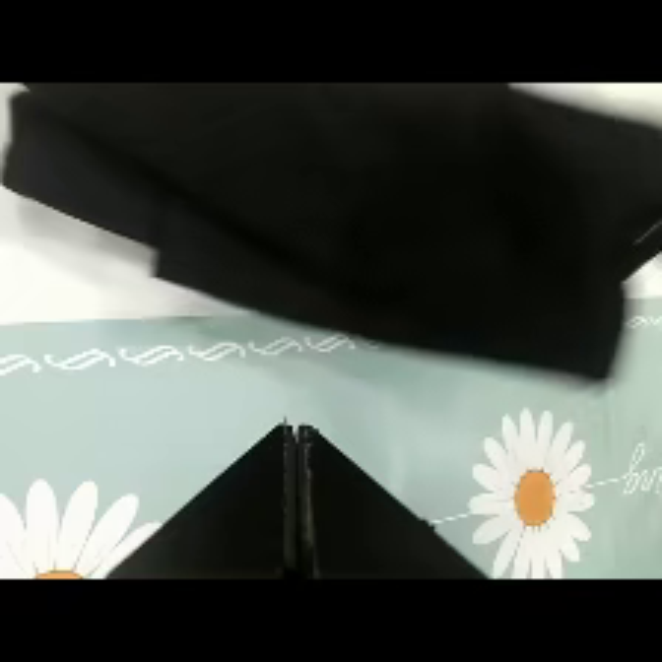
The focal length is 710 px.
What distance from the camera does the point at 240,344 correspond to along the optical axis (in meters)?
0.374

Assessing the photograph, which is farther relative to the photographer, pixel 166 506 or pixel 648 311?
pixel 648 311

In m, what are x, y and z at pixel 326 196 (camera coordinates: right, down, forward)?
(0.010, -0.082, 0.400)

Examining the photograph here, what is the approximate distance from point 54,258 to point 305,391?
14.7 cm

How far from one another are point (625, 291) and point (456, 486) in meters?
0.211

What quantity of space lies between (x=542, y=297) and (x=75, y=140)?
0.310 meters

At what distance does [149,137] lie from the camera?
13.76 inches

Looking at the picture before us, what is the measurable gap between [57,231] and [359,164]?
174mm

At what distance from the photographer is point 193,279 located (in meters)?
0.360

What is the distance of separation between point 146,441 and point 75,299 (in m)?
0.076

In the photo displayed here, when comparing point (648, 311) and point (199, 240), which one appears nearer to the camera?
point (199, 240)

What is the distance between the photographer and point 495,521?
0.454 metres

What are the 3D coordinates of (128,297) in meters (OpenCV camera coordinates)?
(-0.087, -0.022, 0.345)

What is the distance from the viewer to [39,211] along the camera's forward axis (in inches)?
12.88

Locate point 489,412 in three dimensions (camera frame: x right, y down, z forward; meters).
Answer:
(0.116, 0.045, 0.457)

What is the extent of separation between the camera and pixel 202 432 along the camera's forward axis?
1.180ft

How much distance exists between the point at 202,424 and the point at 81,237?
10.8 centimetres

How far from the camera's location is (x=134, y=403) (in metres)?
0.343

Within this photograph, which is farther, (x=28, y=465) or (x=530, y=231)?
(x=530, y=231)

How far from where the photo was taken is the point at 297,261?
0.389m

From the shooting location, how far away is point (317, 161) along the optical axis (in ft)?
1.302
